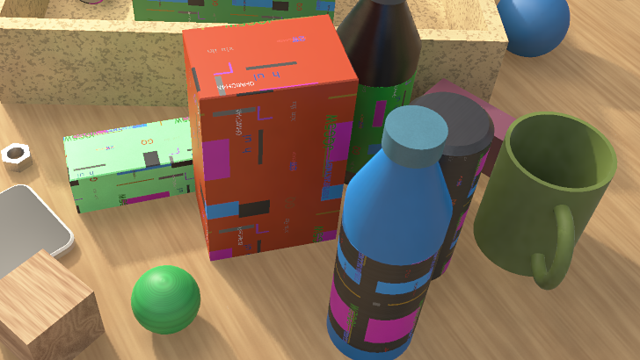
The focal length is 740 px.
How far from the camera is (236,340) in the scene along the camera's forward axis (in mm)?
472

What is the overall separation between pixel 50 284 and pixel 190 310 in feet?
0.272

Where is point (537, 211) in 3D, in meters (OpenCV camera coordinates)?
(0.138, 0.020, 0.472)

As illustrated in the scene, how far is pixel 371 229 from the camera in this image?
375 mm

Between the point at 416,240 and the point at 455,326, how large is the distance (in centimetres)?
14.1

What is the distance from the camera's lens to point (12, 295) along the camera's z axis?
42.9 cm

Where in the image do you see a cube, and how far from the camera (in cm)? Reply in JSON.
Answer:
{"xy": [42, 314], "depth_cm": 42.2}

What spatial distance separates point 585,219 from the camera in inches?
19.07

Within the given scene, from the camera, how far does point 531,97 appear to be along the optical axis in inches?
25.57

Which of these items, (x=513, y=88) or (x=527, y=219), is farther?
(x=513, y=88)

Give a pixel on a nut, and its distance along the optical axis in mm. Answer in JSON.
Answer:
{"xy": [14, 153], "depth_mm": 558}

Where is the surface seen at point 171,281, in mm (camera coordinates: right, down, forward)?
(-90, 61, 448)

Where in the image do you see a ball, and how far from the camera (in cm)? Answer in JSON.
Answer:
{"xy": [165, 299], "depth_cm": 44.2}

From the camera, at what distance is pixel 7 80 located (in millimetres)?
581

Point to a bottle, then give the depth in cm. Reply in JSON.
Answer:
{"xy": [380, 56], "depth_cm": 47.6}

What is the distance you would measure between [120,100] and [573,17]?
44.4cm

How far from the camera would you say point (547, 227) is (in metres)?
0.481

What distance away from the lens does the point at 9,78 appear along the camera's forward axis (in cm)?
57.9

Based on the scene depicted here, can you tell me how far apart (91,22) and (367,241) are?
0.993ft
